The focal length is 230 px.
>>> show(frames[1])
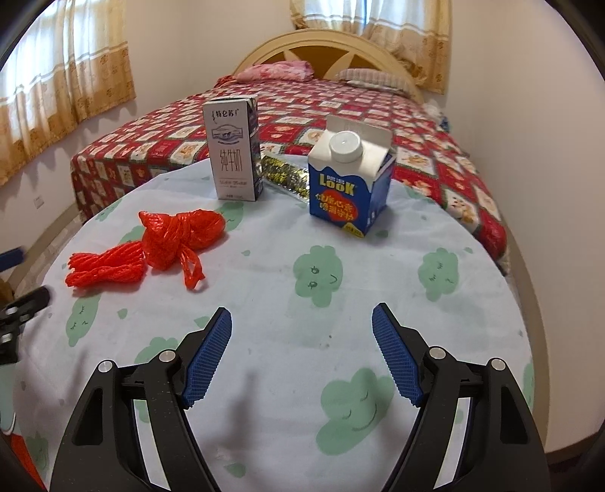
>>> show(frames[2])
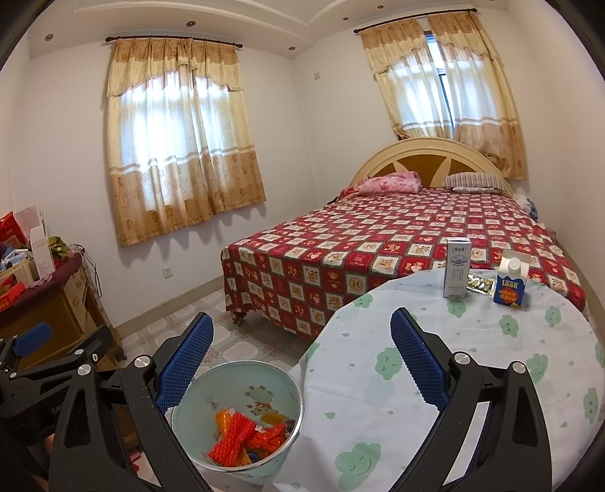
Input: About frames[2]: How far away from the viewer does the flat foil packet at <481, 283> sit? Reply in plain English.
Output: It's roughly 0.413 m from the lens.
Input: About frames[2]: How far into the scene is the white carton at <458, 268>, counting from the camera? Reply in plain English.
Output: The camera is 0.408 m from the white carton at <458, 268>.
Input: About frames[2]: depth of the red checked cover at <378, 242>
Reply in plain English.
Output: The red checked cover at <378, 242> sits about 0.843 m away.
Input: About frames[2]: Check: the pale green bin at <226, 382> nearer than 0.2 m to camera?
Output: Nope
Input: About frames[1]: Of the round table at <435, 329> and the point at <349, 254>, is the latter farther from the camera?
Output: Yep
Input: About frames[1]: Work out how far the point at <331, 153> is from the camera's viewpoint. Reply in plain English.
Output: 0.201 m.
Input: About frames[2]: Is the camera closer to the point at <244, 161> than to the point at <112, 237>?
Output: Nope
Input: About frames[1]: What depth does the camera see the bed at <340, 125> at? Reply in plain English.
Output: The camera is 0.204 m from the bed at <340, 125>.
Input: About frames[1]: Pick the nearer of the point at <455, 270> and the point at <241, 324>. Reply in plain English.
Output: The point at <241, 324>, by the look of it.
